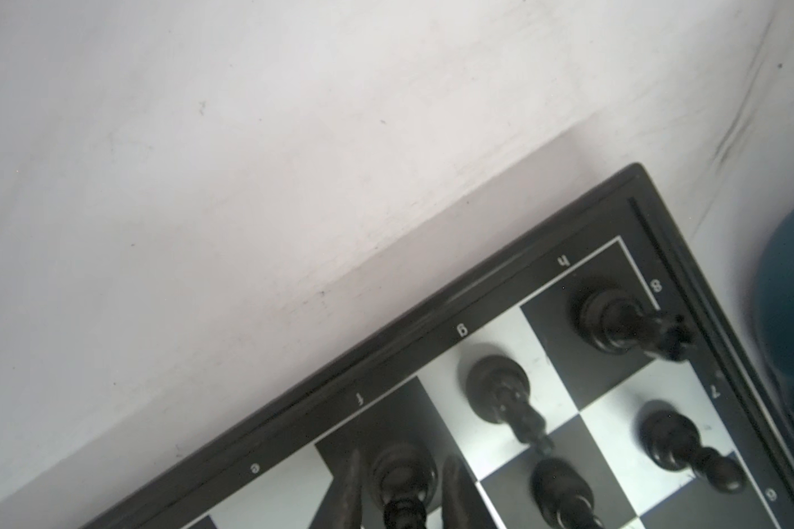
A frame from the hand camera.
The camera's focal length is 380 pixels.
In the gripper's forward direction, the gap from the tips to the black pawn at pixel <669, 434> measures 13 millimetres.
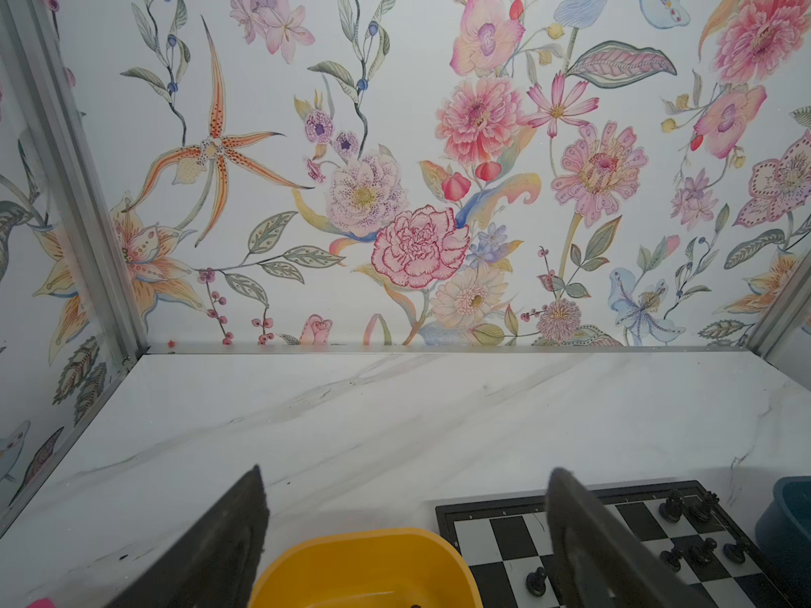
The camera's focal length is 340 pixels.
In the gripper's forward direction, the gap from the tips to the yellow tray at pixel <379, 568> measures 98 millimetres.
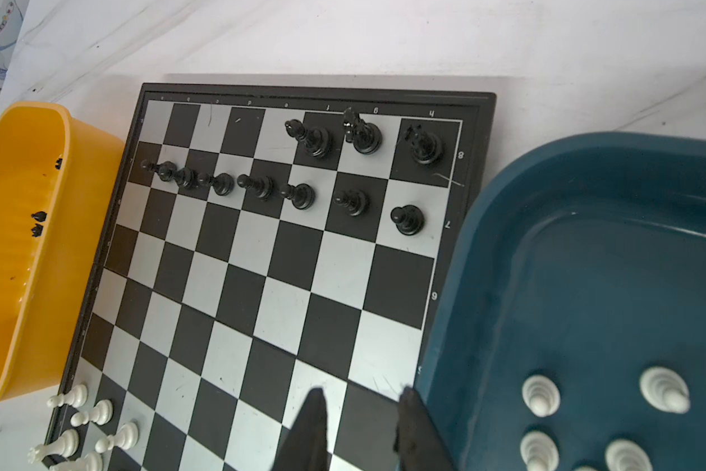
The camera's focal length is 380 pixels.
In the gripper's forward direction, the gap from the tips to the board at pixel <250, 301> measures 131 millimetres.
